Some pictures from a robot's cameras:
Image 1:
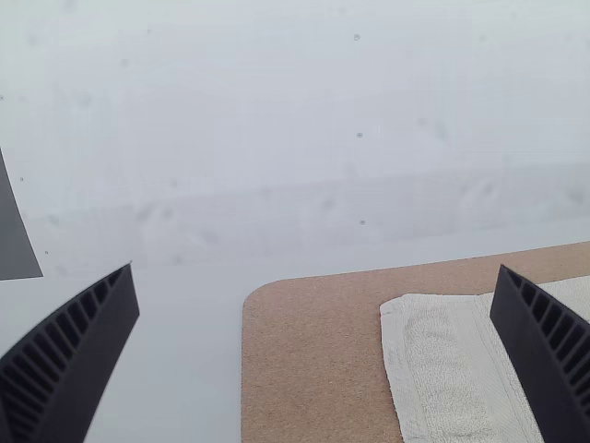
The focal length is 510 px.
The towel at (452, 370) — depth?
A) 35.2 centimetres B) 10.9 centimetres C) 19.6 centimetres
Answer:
A
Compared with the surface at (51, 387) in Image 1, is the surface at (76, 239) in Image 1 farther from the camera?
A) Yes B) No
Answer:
A
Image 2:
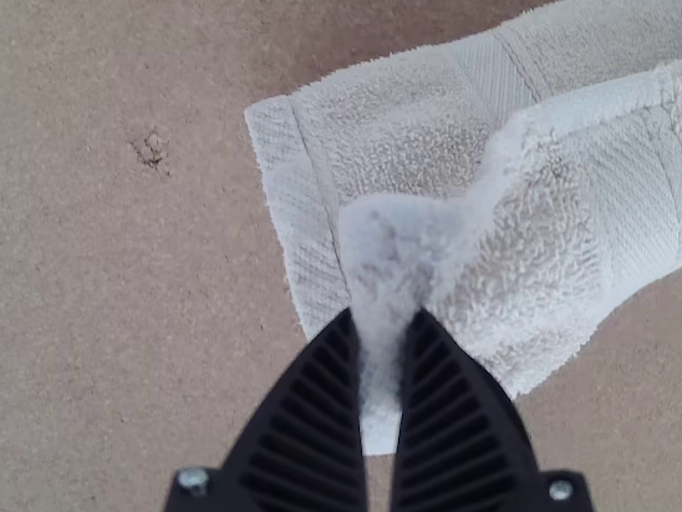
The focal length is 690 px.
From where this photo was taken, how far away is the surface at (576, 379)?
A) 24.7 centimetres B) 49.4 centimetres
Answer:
A
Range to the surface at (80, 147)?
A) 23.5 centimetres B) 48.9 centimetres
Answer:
A
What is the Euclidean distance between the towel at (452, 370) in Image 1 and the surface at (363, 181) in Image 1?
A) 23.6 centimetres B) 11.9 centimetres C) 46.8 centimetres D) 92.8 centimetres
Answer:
C
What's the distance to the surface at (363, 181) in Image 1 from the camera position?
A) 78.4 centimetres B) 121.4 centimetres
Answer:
A
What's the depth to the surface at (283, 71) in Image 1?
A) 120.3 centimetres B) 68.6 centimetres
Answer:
B
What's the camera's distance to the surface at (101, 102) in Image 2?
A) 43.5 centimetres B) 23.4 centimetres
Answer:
B
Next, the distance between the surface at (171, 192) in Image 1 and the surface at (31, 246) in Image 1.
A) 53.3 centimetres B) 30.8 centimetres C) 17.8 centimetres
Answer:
B
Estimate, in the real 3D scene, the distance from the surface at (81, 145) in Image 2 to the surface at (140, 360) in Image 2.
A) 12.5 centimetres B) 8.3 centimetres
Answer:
B
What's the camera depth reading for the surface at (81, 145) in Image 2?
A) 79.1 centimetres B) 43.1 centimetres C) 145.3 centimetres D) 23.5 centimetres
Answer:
D
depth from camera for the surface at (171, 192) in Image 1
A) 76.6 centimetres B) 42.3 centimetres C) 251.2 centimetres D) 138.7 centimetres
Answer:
A
